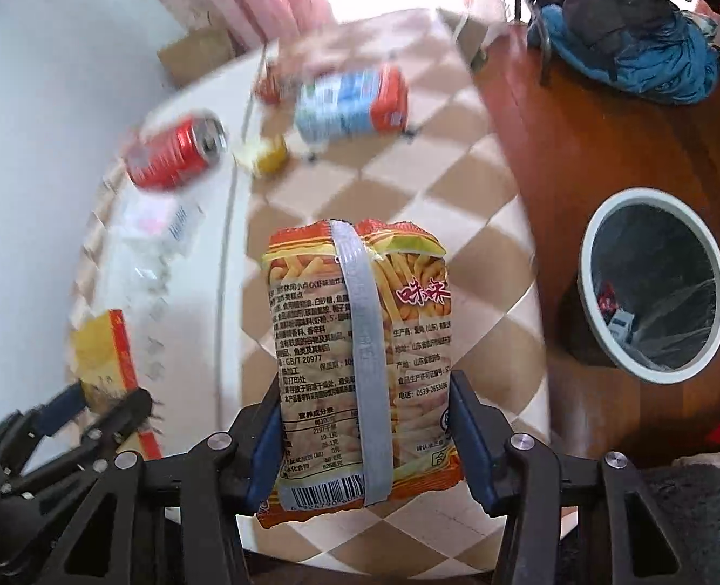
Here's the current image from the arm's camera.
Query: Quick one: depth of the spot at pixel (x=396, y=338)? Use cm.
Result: It's about 9.9 centimeters away.
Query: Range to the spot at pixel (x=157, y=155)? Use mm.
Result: Close to 272 millimeters.
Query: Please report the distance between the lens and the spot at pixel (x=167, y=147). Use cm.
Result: 26.7 centimeters or so.
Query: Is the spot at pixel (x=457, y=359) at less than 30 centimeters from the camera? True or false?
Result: true
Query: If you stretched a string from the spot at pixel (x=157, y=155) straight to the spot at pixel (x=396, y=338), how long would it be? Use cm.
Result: The distance is about 31.5 centimeters.
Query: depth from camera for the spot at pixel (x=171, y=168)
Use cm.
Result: It's 27.9 centimeters away.
